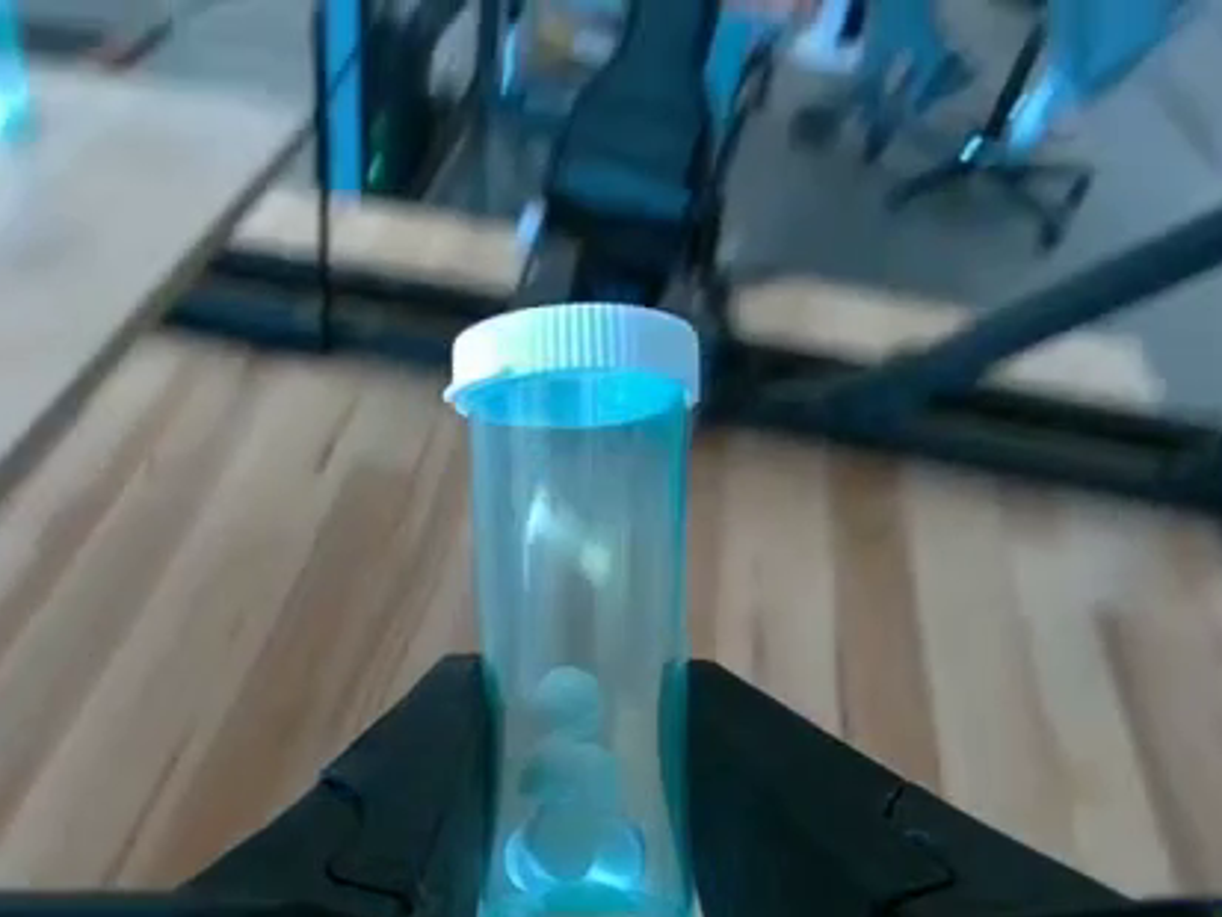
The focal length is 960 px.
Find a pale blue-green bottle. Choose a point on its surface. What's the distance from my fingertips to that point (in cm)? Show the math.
Where the fingertips would meet: pixel (597, 707), depth ≈ 11.0 cm
Pale blue-green bottle: pixel (572, 394), depth ≈ 9.9 cm
Ahead = object depth - fingertip depth = 9.9 - 11.0 = -1.1 cm
Right of the fingertips ≈ -0.4 cm
Down from the fingertips ≈ -3.4 cm
Distance = √(ahead² + right² + down²) = √((-1.1)² + (-0.4)² + (-3.4)²) = 3.6 cm
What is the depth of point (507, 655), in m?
0.100
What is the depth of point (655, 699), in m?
0.099
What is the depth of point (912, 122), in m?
2.959
